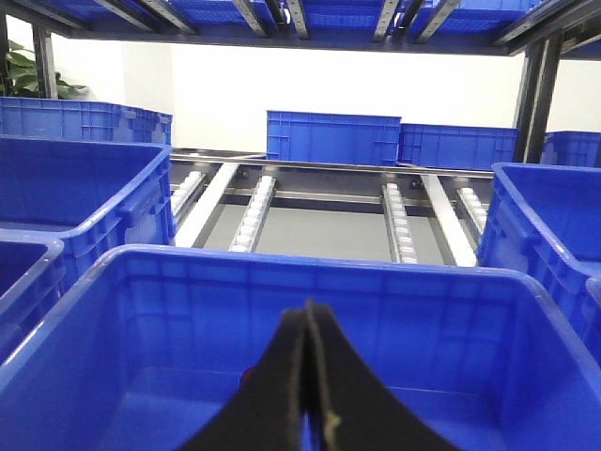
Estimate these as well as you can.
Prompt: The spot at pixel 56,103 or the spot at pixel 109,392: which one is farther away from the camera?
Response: the spot at pixel 56,103

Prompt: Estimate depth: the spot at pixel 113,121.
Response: 1527 mm

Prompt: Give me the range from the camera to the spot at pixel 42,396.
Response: 358 mm

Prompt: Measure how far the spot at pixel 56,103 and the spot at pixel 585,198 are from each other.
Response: 1465 mm

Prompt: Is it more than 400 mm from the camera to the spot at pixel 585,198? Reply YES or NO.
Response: YES

